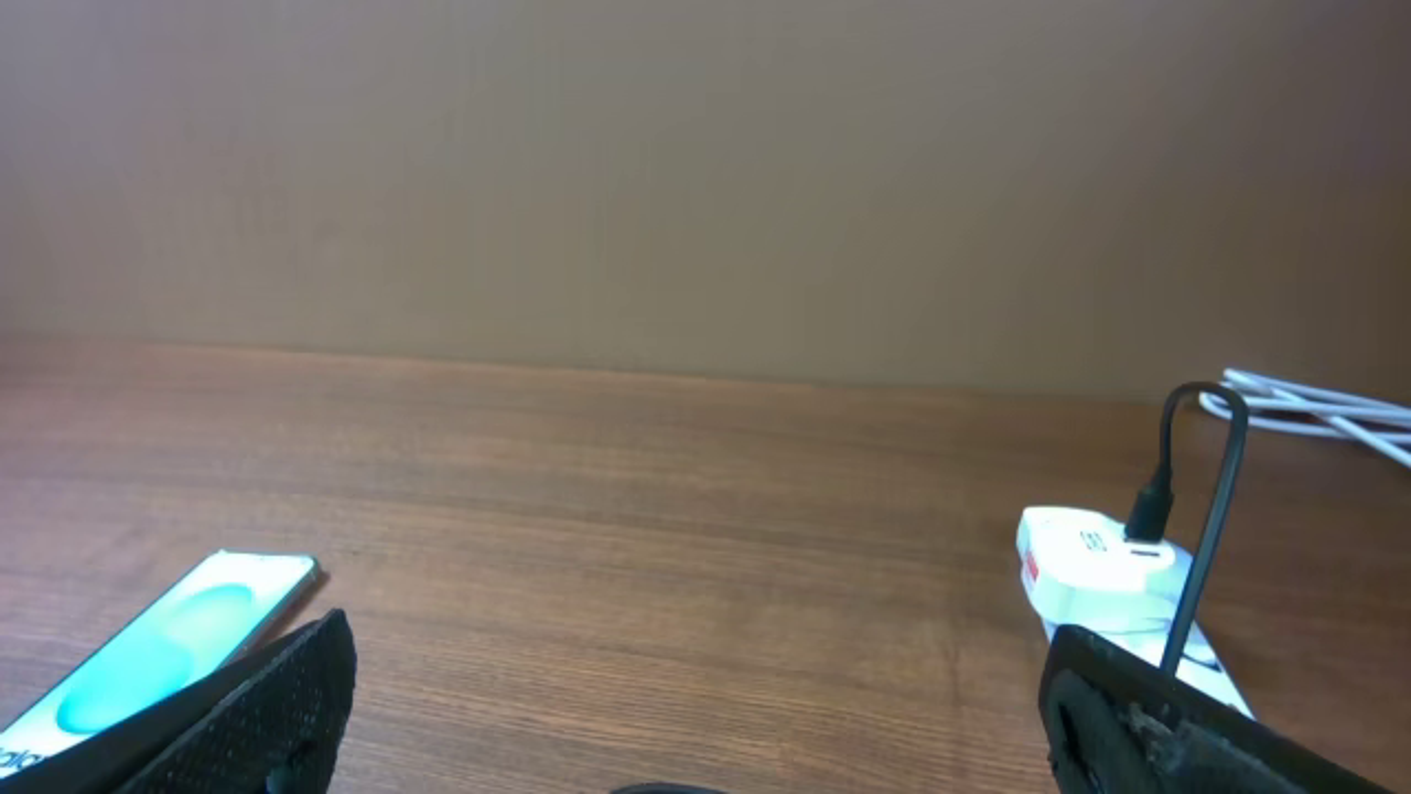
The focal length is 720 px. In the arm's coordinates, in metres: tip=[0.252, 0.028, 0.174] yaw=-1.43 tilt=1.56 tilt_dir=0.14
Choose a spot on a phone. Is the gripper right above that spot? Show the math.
Phone: at (208, 618)
Going straight down, the gripper lands: below the picture
Gap right in the picture ≈ -0.246 m
Gap up in the picture ≈ 0.201 m
Picture right, in the arm's axes = (cos(yaw), sin(yaw)) = (cos(-1.43), sin(-1.43)) = (0.140, -0.990)
Picture up, in the arm's axes = (-sin(yaw), cos(yaw)) = (0.990, 0.140)
Move = gap right * picture right + gap up * picture up = -0.246 * (0.140, -0.990) + 0.201 * (0.990, 0.140) = (0.165, 0.272) m
New position = tip + move = (0.252, 0.028) + (0.165, 0.272) = (0.417, 0.300) m
Length of the move = sqrt(0.165^2 + 0.272^2) = 0.318 m
Lined up (within 0.02 m)? 0.318 >= 0.02, so no
